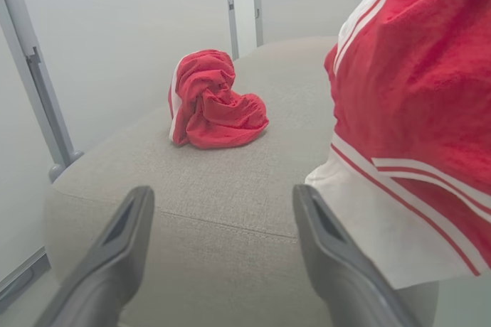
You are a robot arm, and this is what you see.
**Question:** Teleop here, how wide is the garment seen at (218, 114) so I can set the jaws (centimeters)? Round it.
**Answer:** Best guess: 12cm.

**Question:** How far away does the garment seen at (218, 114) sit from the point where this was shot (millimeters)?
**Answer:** 452mm or so.

